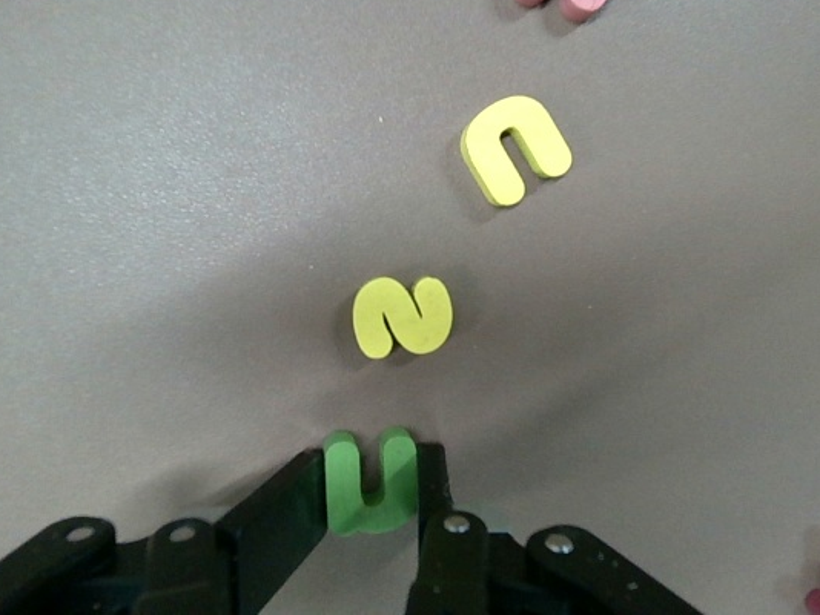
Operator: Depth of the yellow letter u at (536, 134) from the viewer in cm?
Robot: around 14.9 cm
